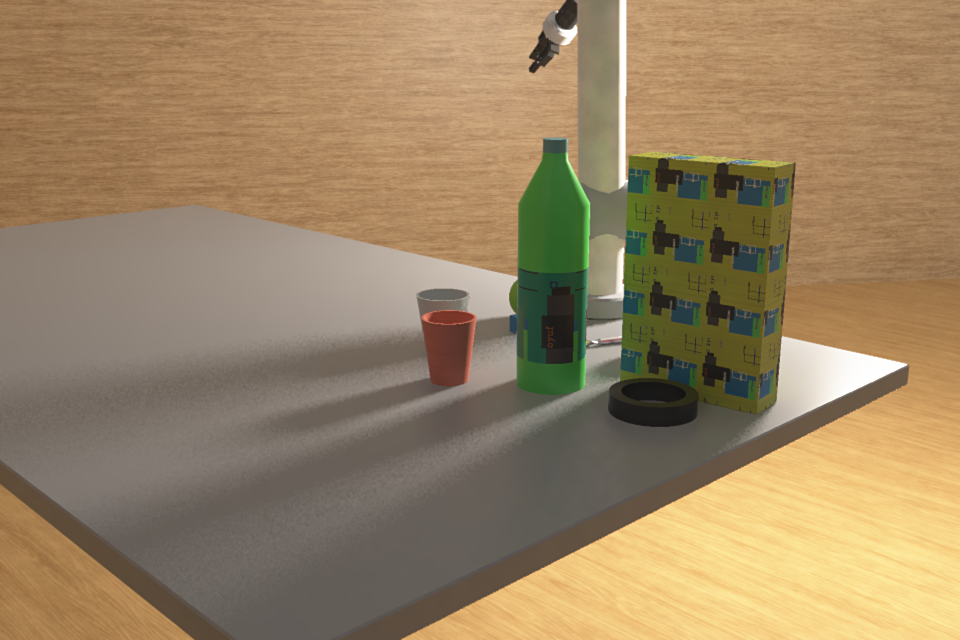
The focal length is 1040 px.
Okay, point (591, 306) versus the box seen at (707, 274): which one's closer to the camera?
the box seen at (707, 274)

Okay, point (412, 169) versus the bottle seen at (552, 277): which one's closer to the camera?
the bottle seen at (552, 277)

Okay, point (24, 214) versus point (574, 217): which one's closer to the camera?
point (574, 217)

Looking at this photo, what's the depth of the cup seen at (449, 345), in m?
1.30 m

Now find how far the box seen at (707, 274) is from the bottle seen at (552, 277). I need it in m.
0.18 m

